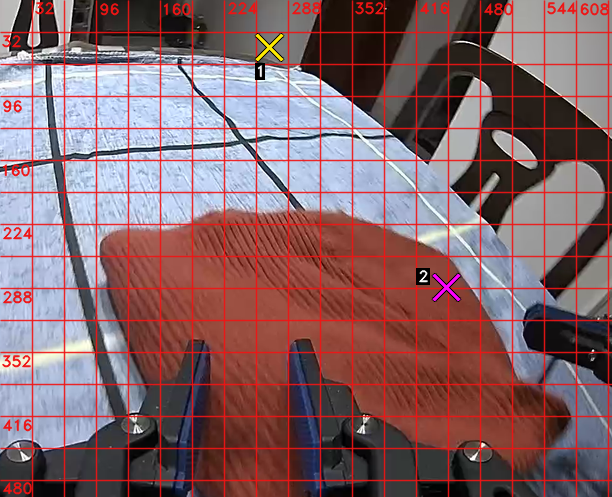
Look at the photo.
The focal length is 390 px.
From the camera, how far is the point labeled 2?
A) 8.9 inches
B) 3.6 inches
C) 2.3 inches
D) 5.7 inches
A
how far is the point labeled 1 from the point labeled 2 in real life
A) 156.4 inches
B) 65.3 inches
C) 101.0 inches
C
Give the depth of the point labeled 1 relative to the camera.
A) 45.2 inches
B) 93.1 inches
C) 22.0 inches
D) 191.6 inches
B
